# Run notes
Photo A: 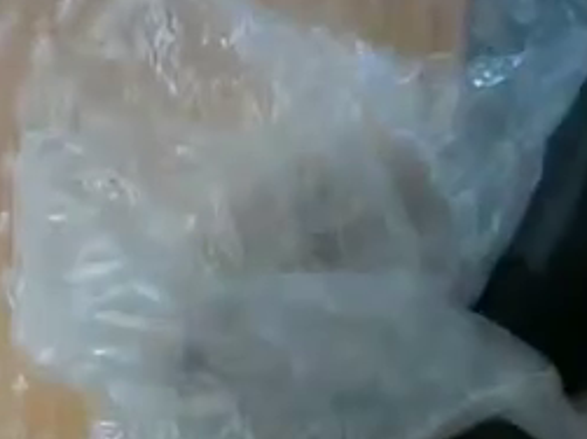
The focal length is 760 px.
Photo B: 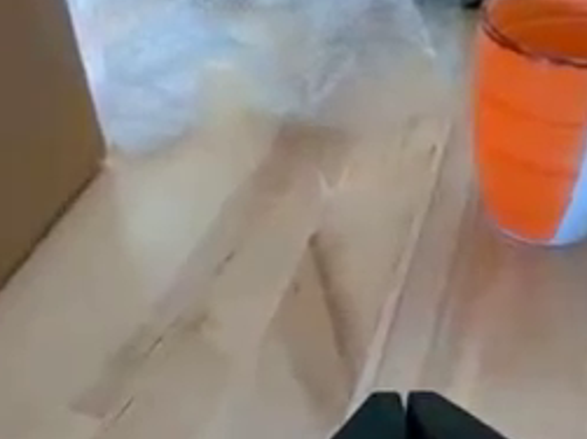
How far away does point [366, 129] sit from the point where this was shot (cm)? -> 49.4 centimeters
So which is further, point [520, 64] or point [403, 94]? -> point [403, 94]
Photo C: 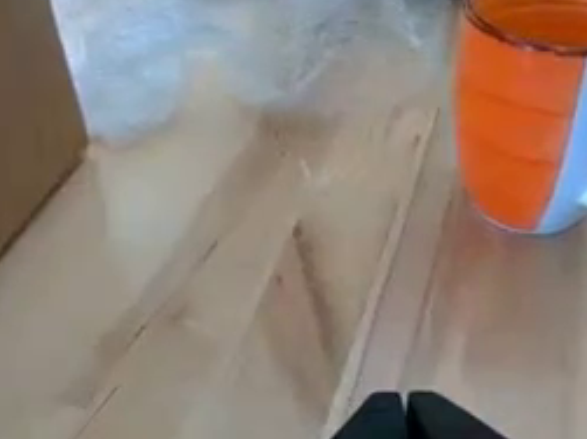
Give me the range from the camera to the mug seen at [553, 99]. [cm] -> 32.6 centimeters
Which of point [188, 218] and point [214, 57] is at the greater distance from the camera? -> point [214, 57]
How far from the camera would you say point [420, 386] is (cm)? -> 32.3 centimeters
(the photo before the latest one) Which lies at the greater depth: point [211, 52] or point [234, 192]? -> point [211, 52]
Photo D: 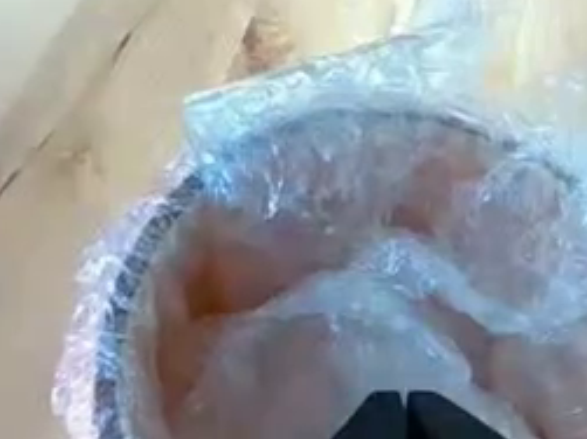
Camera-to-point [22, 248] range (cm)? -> 23.3 centimeters
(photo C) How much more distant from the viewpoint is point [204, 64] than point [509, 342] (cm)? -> 20.7 centimeters
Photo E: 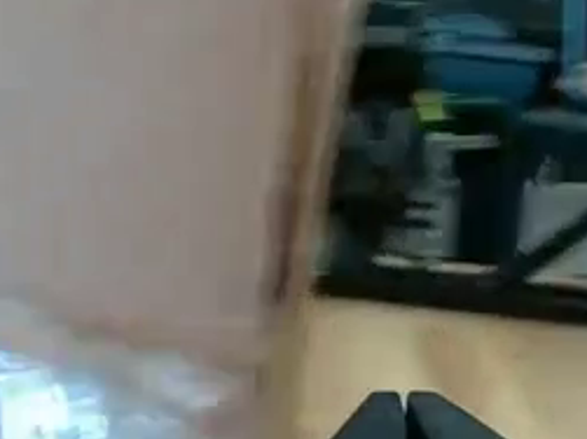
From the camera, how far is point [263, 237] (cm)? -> 21.2 centimeters
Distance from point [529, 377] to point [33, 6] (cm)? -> 56.7 centimeters
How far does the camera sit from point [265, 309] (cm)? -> 21.7 centimeters
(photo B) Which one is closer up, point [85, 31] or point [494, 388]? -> point [494, 388]
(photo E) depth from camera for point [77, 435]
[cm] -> 21.7 centimeters
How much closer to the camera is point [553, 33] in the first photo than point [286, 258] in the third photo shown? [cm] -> 28.2 centimeters
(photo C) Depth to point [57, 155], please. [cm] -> 43.3 centimeters
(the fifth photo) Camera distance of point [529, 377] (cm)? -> 65.9 centimeters
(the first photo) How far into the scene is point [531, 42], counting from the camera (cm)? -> 10.8 centimeters
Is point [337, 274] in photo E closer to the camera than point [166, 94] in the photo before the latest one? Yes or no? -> no
